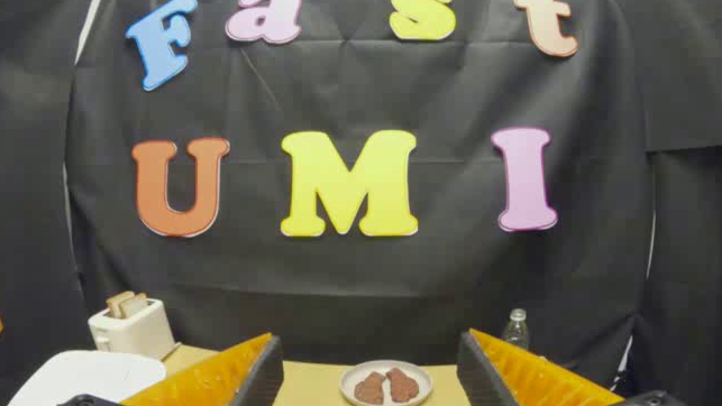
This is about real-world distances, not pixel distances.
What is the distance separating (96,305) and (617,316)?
63.15 inches

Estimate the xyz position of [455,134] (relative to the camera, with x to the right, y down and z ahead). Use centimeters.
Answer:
(24.9, -20.7, 91.6)

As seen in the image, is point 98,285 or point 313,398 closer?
point 313,398

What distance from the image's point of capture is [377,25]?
92.2cm

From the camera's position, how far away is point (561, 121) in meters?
0.872

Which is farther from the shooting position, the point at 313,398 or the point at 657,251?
the point at 657,251

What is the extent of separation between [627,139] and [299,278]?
3.440 ft

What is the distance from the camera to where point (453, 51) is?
3.004 feet

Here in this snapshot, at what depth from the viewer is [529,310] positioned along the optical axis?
0.873 m

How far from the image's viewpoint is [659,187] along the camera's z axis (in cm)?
77.0

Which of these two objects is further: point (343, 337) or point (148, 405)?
point (343, 337)

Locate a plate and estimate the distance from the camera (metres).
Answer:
(384,386), 0.696 metres

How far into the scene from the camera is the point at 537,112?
89.4cm

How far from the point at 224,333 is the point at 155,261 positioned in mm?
302

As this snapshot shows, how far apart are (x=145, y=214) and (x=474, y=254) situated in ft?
2.993

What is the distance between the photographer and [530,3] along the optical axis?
90.2 cm

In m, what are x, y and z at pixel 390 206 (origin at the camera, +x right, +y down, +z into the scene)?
(0.075, 0.012, 0.920)

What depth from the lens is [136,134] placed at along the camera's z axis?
0.900 meters
